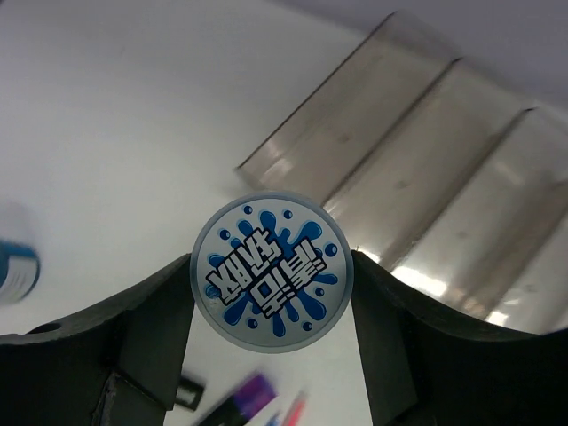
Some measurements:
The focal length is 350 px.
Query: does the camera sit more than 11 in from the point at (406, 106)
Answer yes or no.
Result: yes
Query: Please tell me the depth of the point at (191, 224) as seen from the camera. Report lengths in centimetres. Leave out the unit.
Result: 36.3
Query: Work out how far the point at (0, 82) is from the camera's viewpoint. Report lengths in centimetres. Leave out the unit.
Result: 40.7
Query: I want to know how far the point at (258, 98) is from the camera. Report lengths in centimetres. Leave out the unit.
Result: 39.4
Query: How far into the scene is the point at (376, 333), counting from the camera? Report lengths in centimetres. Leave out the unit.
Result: 10.3
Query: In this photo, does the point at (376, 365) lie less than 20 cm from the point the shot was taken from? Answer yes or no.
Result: yes
